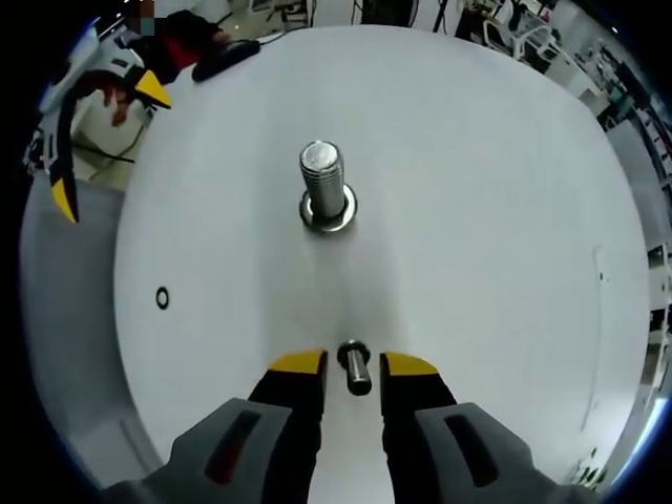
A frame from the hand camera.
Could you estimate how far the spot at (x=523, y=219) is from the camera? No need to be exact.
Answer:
0.15 m
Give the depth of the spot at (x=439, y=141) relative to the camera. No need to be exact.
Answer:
0.17 m
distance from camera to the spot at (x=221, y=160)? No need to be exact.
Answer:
0.17 m
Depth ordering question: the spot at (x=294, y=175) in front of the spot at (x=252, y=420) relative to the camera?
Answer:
no
